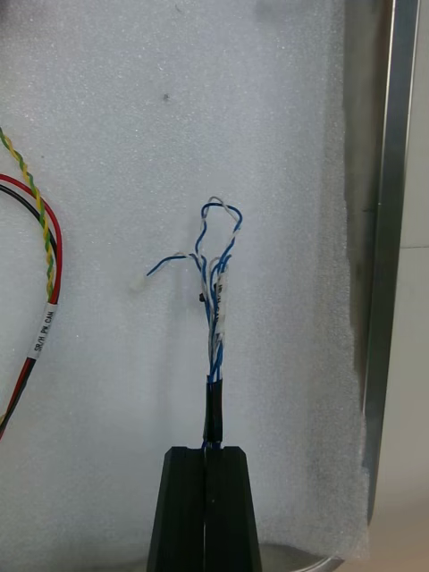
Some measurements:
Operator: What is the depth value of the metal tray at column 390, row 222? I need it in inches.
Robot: About 5.4 inches.
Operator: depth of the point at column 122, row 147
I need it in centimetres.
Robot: About 13.5 centimetres.
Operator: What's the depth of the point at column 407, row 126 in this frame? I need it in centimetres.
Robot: About 13.0 centimetres.
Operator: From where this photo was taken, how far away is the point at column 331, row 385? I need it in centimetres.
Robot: About 16.8 centimetres.
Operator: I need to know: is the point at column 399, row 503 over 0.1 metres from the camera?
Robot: Yes.
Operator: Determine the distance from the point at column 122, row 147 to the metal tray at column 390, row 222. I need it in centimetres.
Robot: About 10.7 centimetres.
